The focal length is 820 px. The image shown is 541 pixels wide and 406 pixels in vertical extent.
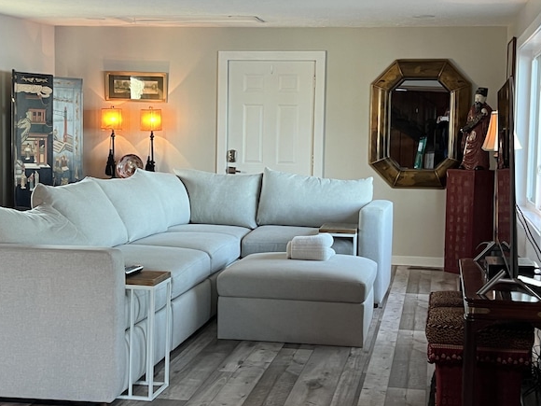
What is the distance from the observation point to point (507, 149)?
3.46 metres

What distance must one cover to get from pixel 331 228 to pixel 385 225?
0.46 meters

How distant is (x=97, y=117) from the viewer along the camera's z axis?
8481mm

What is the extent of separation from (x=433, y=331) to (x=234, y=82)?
526 centimetres

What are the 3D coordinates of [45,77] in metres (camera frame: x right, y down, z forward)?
(-2.13, -1.18, 7.72)

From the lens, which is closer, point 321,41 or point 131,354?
point 131,354

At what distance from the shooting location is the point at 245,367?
4211 millimetres

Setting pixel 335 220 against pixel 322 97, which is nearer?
pixel 335 220

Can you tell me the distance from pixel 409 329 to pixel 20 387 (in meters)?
2.54

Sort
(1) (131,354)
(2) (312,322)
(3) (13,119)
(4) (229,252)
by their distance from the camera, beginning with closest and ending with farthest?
(1) (131,354), (2) (312,322), (4) (229,252), (3) (13,119)

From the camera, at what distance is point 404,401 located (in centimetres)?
369

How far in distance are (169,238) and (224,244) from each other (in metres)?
0.37

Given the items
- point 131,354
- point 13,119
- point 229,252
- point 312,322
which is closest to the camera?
point 131,354

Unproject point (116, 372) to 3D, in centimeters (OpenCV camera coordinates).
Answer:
(-66, 72, 346)

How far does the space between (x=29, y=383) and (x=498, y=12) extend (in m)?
5.08

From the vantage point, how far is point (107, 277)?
3.42 metres

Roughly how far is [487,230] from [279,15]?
2658 mm

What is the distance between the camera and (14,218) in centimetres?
376

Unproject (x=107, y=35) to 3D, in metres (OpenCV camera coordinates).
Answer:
(-1.67, -1.71, 8.38)

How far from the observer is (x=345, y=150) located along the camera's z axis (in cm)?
809

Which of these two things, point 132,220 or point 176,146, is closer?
point 132,220

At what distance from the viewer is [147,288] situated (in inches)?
140

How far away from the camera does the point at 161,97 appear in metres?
8.33
